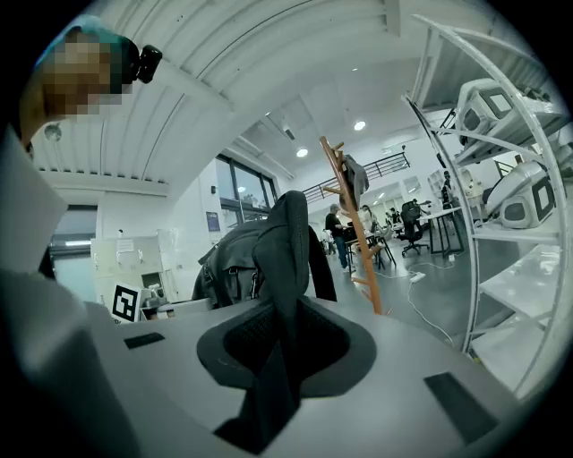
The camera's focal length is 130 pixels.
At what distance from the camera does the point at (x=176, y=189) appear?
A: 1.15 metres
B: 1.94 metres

B

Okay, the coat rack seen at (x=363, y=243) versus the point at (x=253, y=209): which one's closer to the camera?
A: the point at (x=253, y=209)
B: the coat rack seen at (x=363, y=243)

B

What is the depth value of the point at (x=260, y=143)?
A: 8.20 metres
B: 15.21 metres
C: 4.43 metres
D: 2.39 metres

C

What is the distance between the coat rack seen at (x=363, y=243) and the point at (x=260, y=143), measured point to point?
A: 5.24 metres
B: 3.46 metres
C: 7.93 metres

A

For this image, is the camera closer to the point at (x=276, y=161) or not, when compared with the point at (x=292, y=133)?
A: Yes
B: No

B

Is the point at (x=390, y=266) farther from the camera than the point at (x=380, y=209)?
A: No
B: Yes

A

